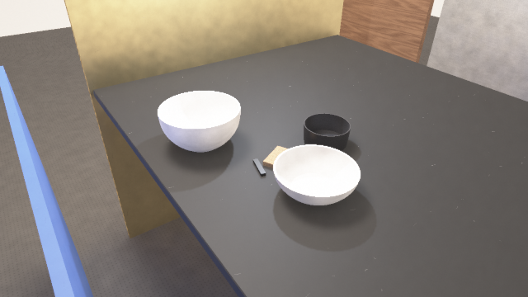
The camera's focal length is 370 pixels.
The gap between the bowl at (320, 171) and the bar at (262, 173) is 4.4 centimetres.
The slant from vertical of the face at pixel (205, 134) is 5 deg.
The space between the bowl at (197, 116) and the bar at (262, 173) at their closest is 8.3 centimetres.
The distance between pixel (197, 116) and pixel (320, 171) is 40.0 centimetres.
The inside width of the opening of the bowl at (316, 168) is 18.2 centimetres.
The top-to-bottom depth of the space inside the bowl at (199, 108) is 9.9 centimetres.
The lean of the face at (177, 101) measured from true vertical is 5 deg.
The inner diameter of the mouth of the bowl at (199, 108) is 20.6 centimetres.
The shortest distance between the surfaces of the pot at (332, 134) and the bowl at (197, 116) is 17.2 centimetres.
